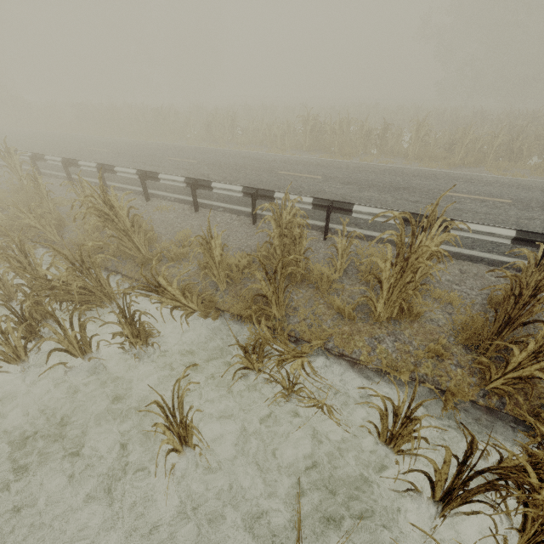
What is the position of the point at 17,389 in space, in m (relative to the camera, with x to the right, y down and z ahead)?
(-4.06, 1.88, 4.34)

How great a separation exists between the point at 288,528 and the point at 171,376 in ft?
8.68

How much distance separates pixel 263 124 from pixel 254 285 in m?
17.3

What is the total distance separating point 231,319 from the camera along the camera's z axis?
488cm

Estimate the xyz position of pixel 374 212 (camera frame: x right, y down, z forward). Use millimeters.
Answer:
(2284, -1318, 6066)

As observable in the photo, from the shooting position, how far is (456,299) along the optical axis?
473 cm

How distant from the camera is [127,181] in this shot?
33.6 feet

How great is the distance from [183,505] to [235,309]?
251 cm

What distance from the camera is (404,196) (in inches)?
333

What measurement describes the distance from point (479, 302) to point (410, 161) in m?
11.0

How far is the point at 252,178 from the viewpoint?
33.5 ft

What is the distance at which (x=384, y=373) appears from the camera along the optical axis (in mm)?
3922

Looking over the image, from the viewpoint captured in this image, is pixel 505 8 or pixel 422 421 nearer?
pixel 422 421

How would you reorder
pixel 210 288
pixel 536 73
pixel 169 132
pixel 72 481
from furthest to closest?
1. pixel 536 73
2. pixel 169 132
3. pixel 210 288
4. pixel 72 481

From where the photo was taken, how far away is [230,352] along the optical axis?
4.68 meters

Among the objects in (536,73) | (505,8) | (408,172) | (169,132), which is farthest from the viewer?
(536,73)

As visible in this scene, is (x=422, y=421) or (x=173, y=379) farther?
(x=173, y=379)

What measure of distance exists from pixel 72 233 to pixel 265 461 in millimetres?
7212

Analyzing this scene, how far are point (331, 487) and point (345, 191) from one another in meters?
7.85

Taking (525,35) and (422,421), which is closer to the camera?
(422,421)
